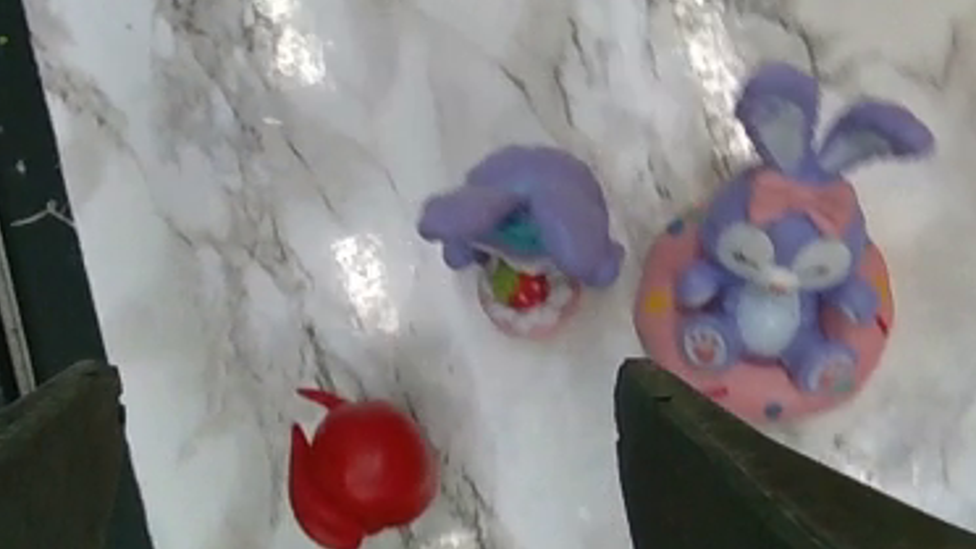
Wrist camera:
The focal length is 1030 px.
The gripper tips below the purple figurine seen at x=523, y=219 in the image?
Yes.

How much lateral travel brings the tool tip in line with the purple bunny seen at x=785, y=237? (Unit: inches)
Should be 3.6in right.

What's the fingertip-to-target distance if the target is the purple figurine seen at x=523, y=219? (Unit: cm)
9.2cm from the fingertips.

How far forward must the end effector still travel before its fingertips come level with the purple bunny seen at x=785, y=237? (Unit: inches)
Around 2.7in to go.

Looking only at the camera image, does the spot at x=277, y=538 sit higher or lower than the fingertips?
The spot at x=277, y=538 is lower in the camera image.

